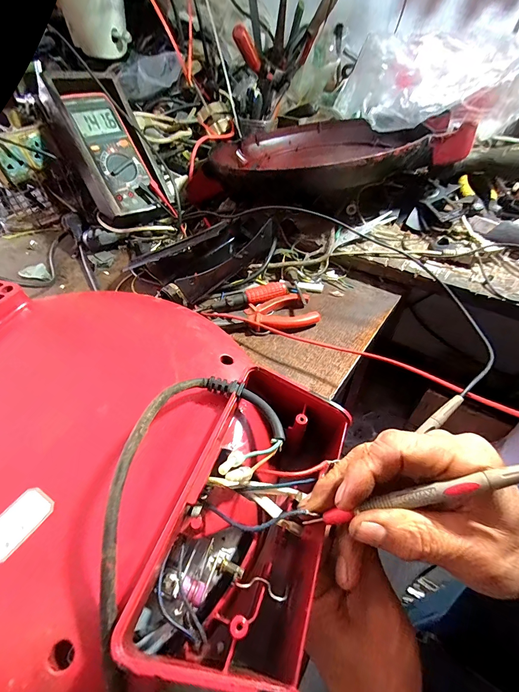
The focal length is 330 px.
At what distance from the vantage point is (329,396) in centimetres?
33.7

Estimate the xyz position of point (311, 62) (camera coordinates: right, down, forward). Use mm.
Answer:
(104, -568, 651)

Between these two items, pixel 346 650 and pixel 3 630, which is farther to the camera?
pixel 346 650

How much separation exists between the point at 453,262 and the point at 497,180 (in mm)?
219

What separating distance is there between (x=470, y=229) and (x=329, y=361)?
12.02 inches

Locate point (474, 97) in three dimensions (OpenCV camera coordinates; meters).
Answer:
(0.322, -0.373, 0.487)

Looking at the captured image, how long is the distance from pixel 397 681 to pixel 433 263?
41.8cm

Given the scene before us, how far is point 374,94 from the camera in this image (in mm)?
623

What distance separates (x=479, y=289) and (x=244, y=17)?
81.4 centimetres

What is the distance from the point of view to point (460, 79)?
18.10 inches

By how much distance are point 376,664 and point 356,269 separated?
0.412 metres

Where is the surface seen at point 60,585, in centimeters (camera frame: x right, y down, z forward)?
(-10.6, 12.7, 17.2)

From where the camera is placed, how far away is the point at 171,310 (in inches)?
12.58

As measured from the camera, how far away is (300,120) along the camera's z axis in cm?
66.7

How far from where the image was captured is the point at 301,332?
395mm

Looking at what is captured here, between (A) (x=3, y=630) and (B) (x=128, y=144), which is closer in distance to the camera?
(A) (x=3, y=630)

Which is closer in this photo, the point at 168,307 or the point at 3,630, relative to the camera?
the point at 3,630

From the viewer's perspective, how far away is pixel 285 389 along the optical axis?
0.826 feet

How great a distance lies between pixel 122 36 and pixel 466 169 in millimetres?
781

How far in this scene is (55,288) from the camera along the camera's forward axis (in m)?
0.455

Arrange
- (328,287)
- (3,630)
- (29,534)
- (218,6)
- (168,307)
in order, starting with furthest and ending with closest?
(218,6) > (328,287) > (168,307) > (29,534) > (3,630)

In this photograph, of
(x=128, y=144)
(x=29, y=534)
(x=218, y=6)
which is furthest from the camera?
(x=218, y=6)

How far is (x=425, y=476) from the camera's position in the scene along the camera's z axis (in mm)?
170
